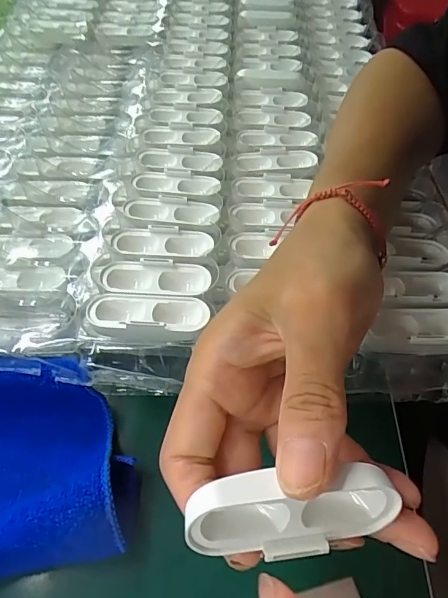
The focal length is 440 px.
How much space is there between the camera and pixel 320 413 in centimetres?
13.5

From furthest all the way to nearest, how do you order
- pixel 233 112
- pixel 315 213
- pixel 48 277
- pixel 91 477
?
pixel 233 112 → pixel 48 277 → pixel 91 477 → pixel 315 213

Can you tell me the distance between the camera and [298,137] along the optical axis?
1.198 feet

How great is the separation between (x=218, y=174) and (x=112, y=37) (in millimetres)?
259

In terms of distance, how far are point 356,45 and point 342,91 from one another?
0.100 m

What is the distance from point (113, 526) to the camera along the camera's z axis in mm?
207

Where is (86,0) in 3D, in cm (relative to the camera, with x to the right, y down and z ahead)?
(-16.1, -34.8, 50.8)

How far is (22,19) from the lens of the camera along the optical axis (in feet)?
1.608

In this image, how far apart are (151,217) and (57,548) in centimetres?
20.4

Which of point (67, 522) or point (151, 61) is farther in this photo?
point (151, 61)

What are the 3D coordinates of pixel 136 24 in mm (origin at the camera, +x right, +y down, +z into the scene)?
(-97, -304, 483)

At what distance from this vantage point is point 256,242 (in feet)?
0.948

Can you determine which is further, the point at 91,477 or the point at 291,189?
the point at 291,189

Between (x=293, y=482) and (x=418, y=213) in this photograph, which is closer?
(x=293, y=482)

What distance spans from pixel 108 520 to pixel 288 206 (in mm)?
222

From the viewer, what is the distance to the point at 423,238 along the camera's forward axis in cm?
29.3

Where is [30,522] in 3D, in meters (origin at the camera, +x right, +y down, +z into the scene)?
(-0.090, 0.104, 0.202)

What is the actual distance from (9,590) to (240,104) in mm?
386

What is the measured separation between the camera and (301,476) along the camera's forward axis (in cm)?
12.5

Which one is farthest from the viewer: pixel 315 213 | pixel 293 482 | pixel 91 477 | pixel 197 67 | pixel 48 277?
pixel 197 67

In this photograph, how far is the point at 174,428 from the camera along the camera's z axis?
6.20 inches

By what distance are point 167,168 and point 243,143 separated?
71mm

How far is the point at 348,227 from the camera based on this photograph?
177 millimetres
